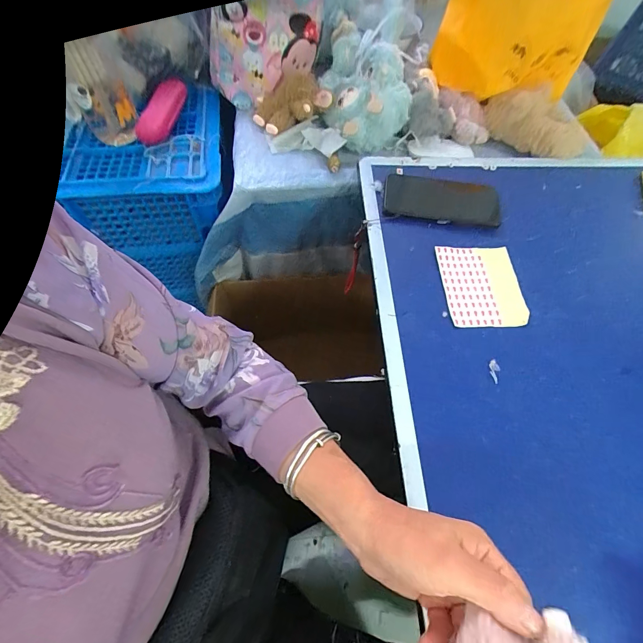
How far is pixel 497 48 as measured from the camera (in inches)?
19.90

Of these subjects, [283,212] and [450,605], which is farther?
[283,212]

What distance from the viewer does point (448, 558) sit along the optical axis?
8.98 inches

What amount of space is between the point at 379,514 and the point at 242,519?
0.456ft

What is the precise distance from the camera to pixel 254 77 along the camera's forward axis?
575mm

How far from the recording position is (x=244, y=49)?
54.9cm

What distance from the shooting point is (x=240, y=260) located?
2.258 feet

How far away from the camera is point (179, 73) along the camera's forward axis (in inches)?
24.93

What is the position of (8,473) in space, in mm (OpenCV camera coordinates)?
(-162, 79, 184)

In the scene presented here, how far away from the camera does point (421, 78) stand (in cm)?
59.4

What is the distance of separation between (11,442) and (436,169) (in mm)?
583

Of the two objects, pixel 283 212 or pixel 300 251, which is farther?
pixel 300 251

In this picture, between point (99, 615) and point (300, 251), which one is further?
point (300, 251)

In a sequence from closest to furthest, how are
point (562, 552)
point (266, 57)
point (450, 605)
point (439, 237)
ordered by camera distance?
point (450, 605) → point (562, 552) → point (439, 237) → point (266, 57)

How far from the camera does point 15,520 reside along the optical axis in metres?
0.18

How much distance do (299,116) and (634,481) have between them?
0.65 metres

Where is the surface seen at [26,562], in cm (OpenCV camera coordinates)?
(-15.7, 12.9, 18.9)

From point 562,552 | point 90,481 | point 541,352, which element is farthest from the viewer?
point 541,352

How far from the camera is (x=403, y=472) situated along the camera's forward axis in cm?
35.0

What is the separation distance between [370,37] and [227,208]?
1.221 feet

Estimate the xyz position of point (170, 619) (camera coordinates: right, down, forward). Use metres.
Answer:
(-0.129, 0.254, 0.302)

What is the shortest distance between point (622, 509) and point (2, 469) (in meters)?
0.48

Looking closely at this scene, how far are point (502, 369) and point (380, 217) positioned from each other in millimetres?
252
